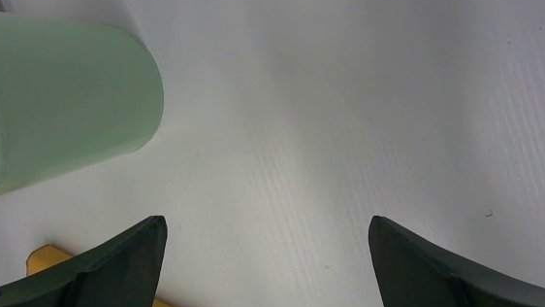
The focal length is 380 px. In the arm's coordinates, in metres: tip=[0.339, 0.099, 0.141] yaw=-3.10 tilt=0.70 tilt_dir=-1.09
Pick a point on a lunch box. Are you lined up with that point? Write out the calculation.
Lunch box: pixel (44, 104)
Going straight down, the gripper lands at: (330, 160)
Offset right in the image ~ -0.131 m
Offset up in the image ~ 0.044 m
Image right, in the arm's axes = (cos(yaw), sin(yaw)) = (cos(-3.10), sin(-3.10)) = (-0.999, -0.042)
Image up, in the arm's axes = (-sin(yaw), cos(yaw)) = (0.042, -0.999)
Move = offset right * image right + offset up * image up = -0.131 * (-0.999, -0.042) + 0.044 * (0.042, -0.999) = (0.133, -0.038) m
Goal = tip + move = (0.339, 0.099) + (0.133, -0.038) = (0.472, 0.061) m
Distance to move = sqrt(0.133**2 + (-0.038)**2) = 0.138 m
Lined up (within 0.02 m)? 0.138 >= 0.02, so no
